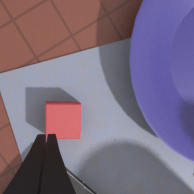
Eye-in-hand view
The camera's distance to the block at column 63, row 119 comes out to 22.3 cm.
Relative to the camera, the spot at pixel column 54, row 111 sits at a depth of 22.1 cm.
Seen from the camera, the spot at pixel column 90, row 173 lies at a depth of 25.1 cm.
